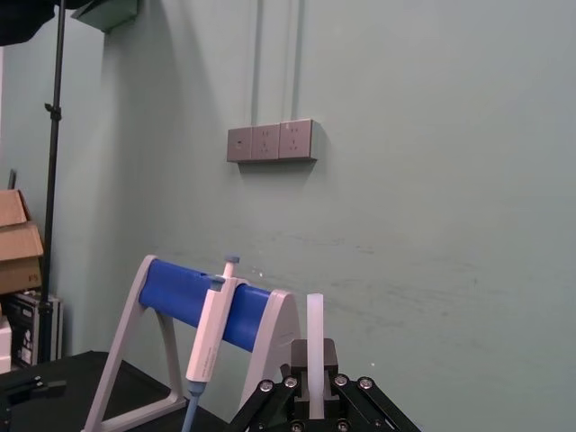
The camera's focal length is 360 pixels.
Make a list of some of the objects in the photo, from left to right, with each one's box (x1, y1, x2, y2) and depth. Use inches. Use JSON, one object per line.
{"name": "cardboard box", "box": [0, 190, 43, 294], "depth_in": 60.1}
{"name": "white box", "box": [0, 316, 12, 357], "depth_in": 56.1}
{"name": "black light stand", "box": [38, 0, 66, 363], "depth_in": 43.6}
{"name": "electrical wall socket", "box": [227, 127, 253, 162], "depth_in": 35.7}
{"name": "electrical wall socket", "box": [251, 124, 280, 161], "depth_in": 33.6}
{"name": "electrical wall socket", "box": [278, 119, 315, 160], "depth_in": 31.6}

